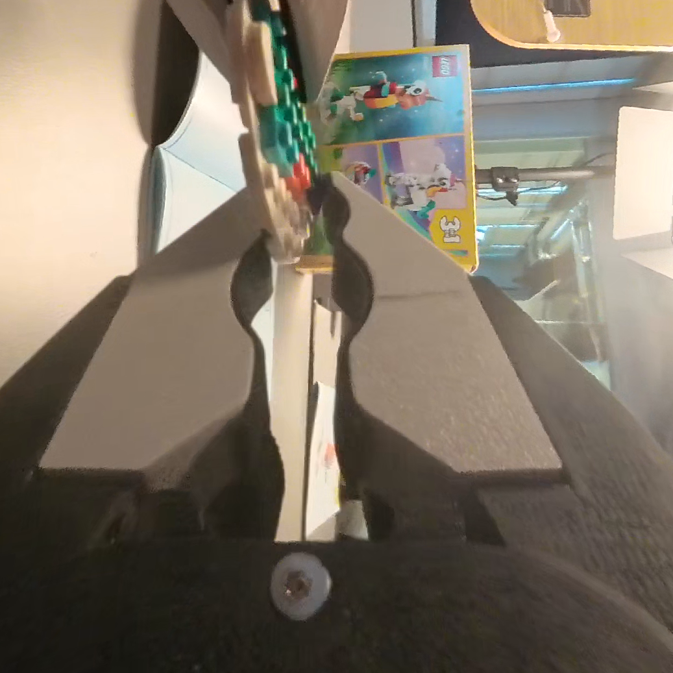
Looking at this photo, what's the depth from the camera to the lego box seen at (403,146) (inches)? 16.1 in.
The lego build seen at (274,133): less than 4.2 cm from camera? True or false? False.
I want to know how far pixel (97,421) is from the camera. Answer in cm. 7.2 cm.
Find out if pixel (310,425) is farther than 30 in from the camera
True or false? False.
